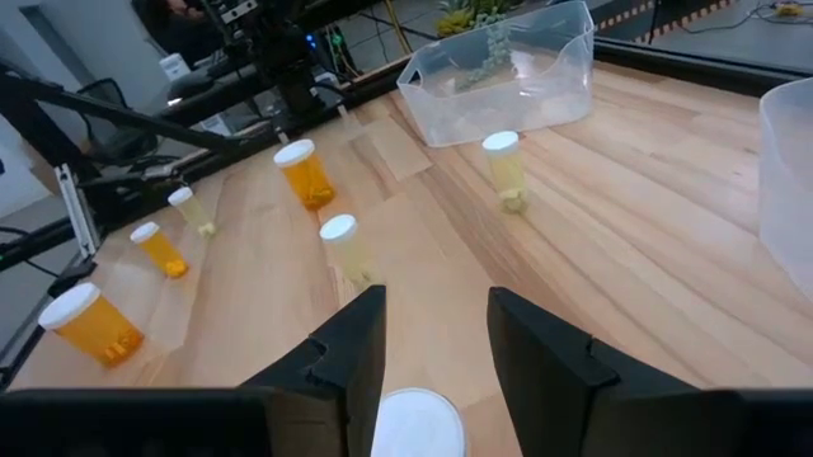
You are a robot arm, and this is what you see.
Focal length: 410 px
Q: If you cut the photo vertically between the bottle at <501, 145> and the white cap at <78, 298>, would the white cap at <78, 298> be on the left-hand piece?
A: yes
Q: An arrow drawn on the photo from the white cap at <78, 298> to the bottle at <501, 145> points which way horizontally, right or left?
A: right
